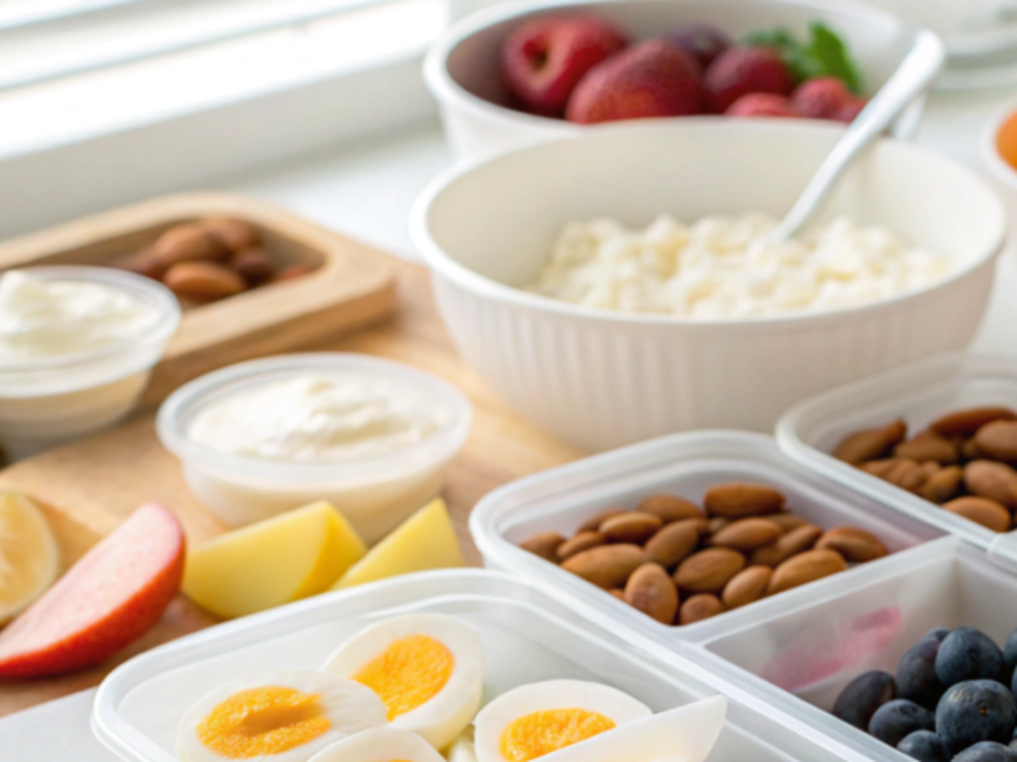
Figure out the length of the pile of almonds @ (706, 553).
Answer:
Approx. 9.6 cm.
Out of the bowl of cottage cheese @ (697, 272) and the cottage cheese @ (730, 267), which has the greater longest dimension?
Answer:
The bowl of cottage cheese.
